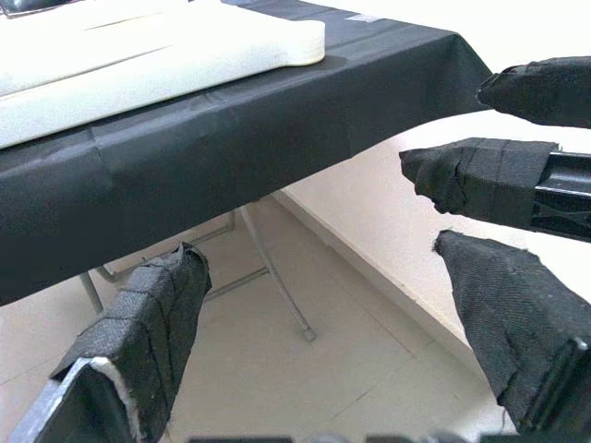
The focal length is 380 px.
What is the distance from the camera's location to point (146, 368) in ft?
0.231

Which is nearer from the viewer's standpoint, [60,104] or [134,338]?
[134,338]

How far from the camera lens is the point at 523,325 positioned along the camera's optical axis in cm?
7.0

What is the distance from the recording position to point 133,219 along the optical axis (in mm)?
368

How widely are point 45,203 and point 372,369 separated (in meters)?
0.791

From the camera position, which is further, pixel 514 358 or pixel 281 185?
pixel 281 185

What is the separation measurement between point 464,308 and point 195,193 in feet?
1.073

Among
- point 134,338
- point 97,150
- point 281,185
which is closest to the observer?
point 134,338

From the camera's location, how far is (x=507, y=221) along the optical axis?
0.123 meters

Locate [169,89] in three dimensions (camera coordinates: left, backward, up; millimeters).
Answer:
(138, -400, 142)

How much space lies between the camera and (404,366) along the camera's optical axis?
893mm

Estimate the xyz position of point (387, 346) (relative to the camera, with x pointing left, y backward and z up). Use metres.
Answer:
(-0.225, -0.935, -0.314)

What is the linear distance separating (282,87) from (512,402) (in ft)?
1.191

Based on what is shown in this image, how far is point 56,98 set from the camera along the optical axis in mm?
367

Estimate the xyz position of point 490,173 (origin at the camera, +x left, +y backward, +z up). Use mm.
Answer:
(-62, -118, 16)

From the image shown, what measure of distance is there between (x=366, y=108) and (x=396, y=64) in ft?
0.210

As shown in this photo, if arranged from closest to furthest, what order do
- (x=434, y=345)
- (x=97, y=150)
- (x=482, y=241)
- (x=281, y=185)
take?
(x=482, y=241), (x=97, y=150), (x=281, y=185), (x=434, y=345)

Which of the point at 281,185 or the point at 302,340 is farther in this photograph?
the point at 302,340

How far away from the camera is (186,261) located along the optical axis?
0.093m

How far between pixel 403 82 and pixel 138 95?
300 millimetres

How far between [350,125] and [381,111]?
0.046 meters

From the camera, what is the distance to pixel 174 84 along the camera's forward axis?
1.315 ft

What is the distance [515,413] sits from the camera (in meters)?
0.072
